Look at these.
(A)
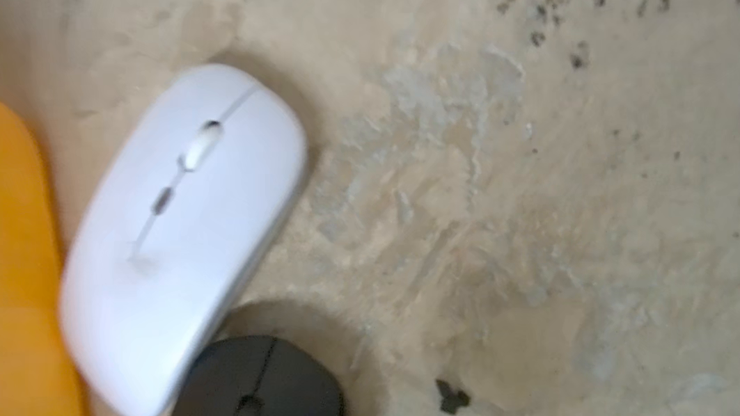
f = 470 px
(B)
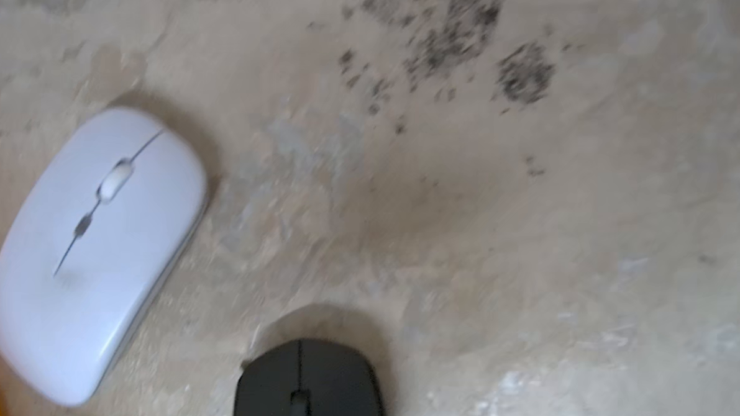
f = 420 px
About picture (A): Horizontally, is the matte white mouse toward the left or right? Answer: left
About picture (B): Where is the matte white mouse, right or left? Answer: left
